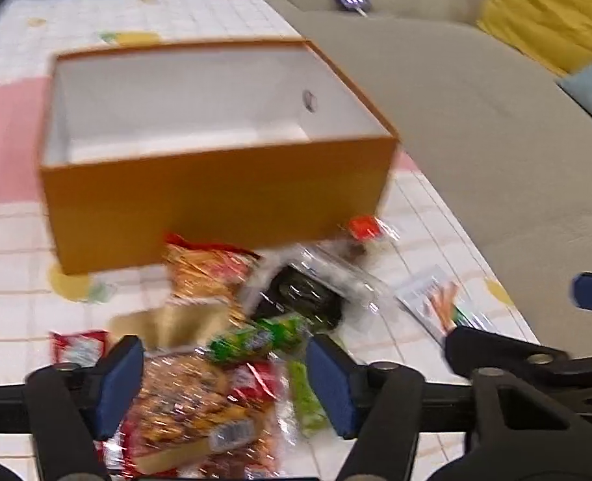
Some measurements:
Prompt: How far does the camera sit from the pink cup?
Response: I can't see the pink cup here.

Prompt: Please determine how far apart the beige sofa seen at <483, 134> and the spot at <445, 221> are.
Response: Roughly 0.258 m.

Prompt: In this picture, how far from the camera is the spot at <249, 0>?
Response: Roughly 0.931 m.

Prompt: is there an orange cardboard box here
(Y/N)
Response: Y.

